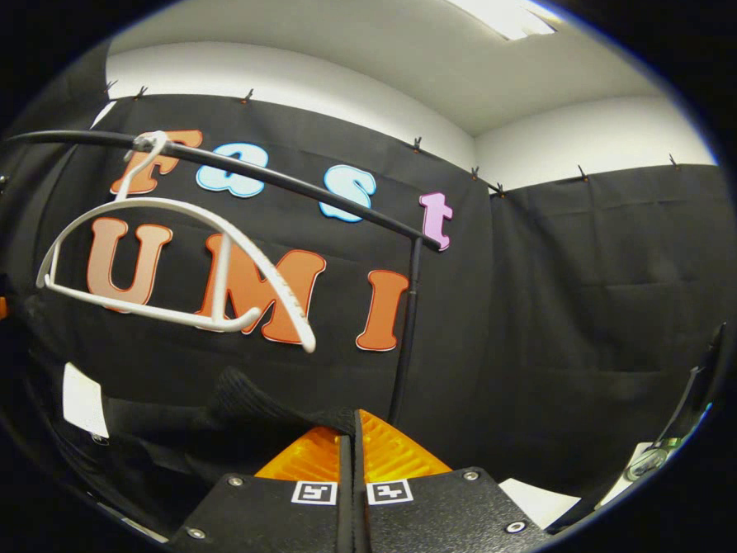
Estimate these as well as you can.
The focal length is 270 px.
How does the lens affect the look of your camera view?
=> The wide fisheye lens bends straight lines and leaves the corners of the image dark.
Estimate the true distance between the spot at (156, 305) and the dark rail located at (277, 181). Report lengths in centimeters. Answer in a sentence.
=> In the real scene, the spot at (156, 305) and the dark rail located at (277, 181) are separated by 65.8 cm, point to point.
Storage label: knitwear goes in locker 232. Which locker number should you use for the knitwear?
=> Locker 232
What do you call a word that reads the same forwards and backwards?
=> A palindrome
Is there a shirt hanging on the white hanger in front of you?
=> No, the white hanger is empty.
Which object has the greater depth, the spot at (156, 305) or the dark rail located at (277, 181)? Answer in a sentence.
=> Of the two, the spot at (156, 305) and the dark rail located at (277, 181), the farther is the spot at (156, 305).
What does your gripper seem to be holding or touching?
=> Black ribbed fabric
